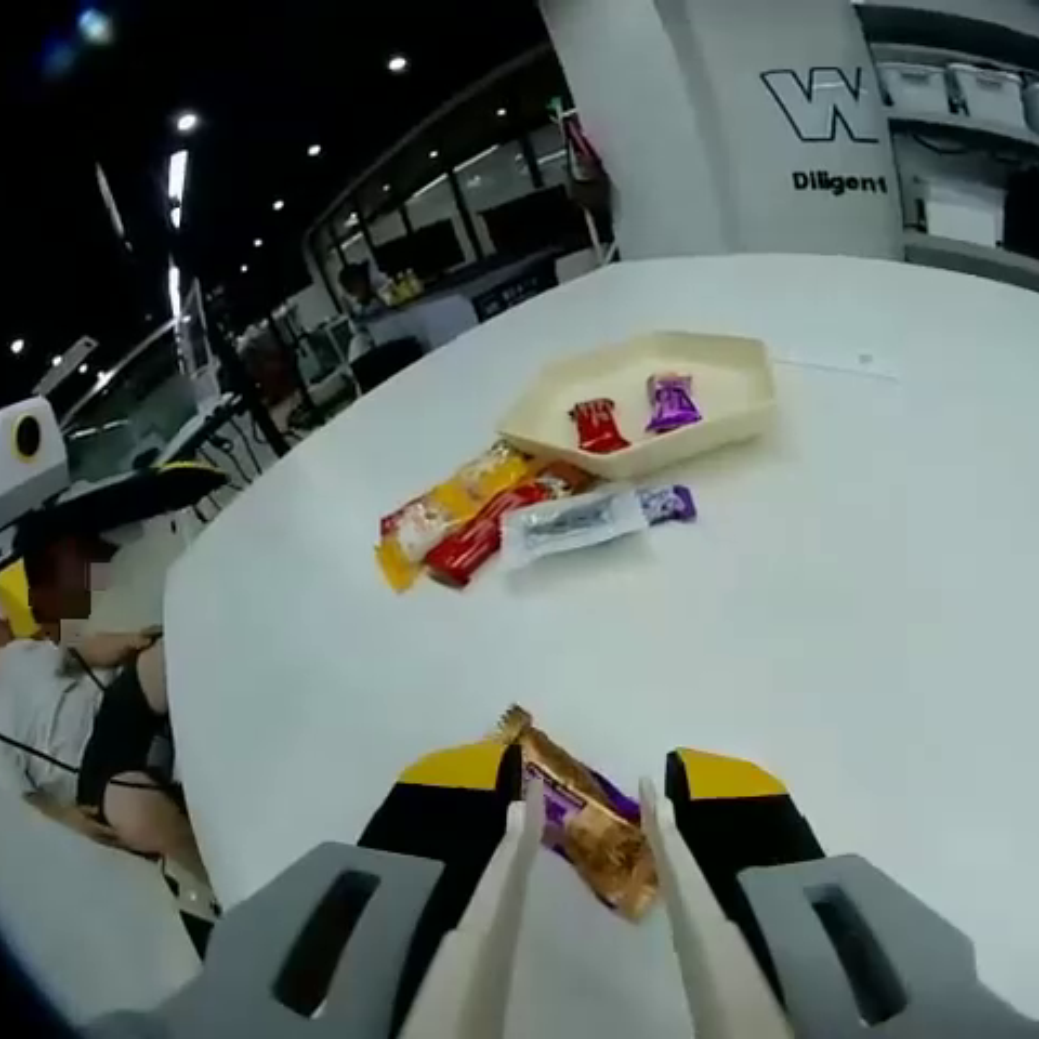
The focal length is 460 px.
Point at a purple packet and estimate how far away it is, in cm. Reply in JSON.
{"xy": [669, 503], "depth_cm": 24.6}
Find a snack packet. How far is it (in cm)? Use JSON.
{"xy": [592, 832], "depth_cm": 12.9}
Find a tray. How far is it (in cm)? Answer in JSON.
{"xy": [557, 388], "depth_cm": 39.3}
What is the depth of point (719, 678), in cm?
17.1
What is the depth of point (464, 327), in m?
2.114
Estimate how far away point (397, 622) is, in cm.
24.7
